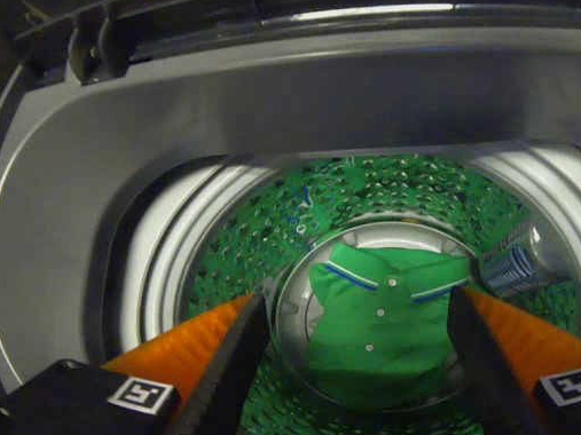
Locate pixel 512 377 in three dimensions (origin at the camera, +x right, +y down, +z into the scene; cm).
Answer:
(5.7, 5.4, 8.2)

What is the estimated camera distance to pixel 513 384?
7.8cm

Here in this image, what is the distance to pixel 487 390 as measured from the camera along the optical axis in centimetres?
9.0

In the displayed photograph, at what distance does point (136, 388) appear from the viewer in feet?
0.271

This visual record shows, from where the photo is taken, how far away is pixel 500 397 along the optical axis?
7.8 centimetres

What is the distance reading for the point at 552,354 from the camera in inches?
3.40

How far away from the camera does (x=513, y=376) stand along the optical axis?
8.2 cm

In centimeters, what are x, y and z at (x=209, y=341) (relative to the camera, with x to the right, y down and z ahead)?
(-2.9, 5.0, 12.4)

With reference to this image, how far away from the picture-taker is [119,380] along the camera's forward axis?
8.5 cm

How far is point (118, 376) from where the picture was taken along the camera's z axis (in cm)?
8.8

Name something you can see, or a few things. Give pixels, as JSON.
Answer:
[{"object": "washing machine", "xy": [393, 107]}, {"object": "green shirt", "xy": [375, 337]}]
